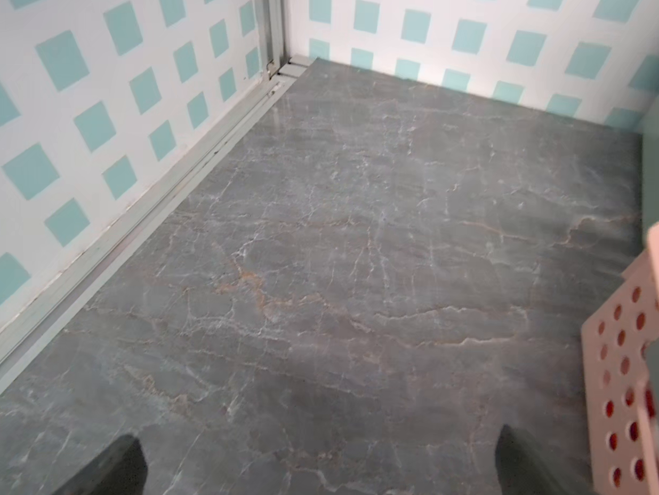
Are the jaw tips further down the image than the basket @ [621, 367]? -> Yes.
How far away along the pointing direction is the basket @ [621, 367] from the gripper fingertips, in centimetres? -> The fingertips would draw even with the basket @ [621, 367] after a forward move of 6.9 cm.
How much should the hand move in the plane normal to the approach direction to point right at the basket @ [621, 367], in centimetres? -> To line the gripper up with the basket @ [621, 367] in its own frame, it should move 14.7 cm right and 3.5 cm down.
